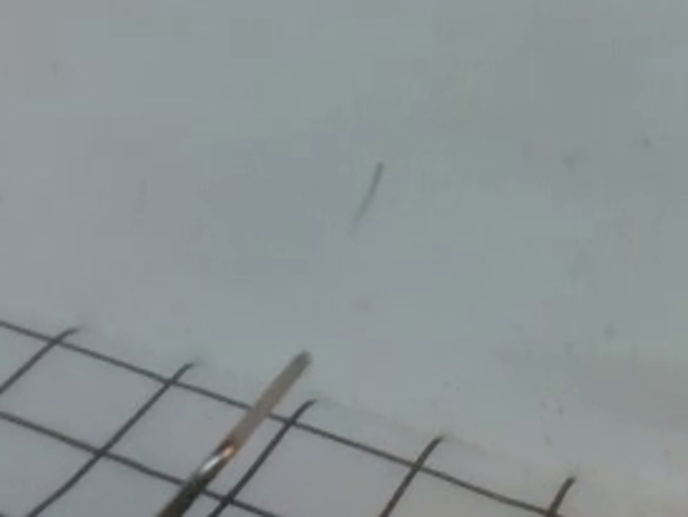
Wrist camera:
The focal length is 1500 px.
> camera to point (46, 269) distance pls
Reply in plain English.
Point (46, 269) sits about 23.5in away.
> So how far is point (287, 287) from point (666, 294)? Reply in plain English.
5.5in or so.
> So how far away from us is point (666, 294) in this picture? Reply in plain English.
I'd say 18.5in.
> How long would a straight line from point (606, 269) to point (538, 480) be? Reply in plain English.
3.7in
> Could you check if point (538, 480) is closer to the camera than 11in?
no
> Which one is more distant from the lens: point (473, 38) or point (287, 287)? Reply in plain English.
Point (287, 287) is the farther one.
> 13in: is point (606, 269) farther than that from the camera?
yes
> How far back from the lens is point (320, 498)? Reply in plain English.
21.0in.
